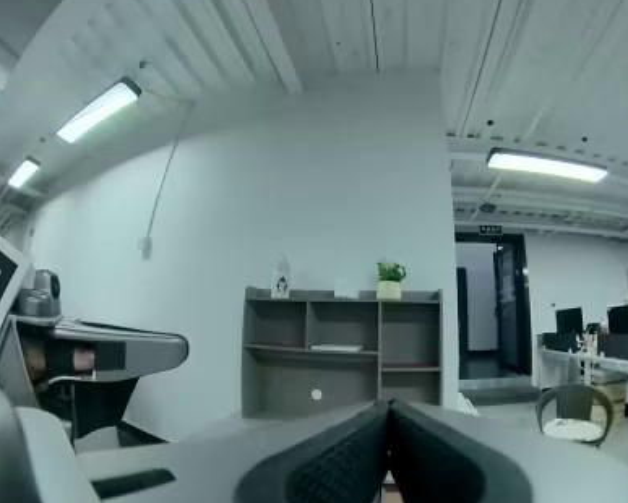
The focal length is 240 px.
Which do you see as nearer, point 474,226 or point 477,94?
point 477,94

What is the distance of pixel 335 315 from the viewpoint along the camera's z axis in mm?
1098

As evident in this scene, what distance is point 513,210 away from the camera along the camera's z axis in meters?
2.73

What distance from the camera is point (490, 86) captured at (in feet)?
4.43

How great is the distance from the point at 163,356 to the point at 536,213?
4220 millimetres

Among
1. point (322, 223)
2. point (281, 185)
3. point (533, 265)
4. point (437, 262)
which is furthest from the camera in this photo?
point (533, 265)

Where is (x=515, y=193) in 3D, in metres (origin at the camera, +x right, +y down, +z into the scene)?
(2.258, -0.763, 2.196)

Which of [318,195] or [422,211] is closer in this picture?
[422,211]

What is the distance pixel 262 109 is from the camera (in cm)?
169.5

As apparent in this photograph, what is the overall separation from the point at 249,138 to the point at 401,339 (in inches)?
60.73

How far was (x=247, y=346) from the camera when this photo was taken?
1069 mm

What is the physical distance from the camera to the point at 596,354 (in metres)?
1.26

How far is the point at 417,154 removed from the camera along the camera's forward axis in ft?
3.97

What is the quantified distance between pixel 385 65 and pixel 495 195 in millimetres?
1907

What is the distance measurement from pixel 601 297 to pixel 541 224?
1.69 metres

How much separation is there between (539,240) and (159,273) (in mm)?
4644

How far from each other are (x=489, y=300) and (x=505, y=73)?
3279 millimetres

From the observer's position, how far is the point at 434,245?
1039 millimetres

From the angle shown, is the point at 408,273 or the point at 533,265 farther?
the point at 533,265

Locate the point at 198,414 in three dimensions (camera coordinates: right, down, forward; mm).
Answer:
(-679, 845, 1169)

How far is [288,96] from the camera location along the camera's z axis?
1.66 meters

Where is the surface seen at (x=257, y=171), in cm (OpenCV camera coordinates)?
(-34.9, -47.9, 150.3)

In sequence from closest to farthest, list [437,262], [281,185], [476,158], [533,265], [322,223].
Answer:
[437,262] < [322,223] < [281,185] < [476,158] < [533,265]
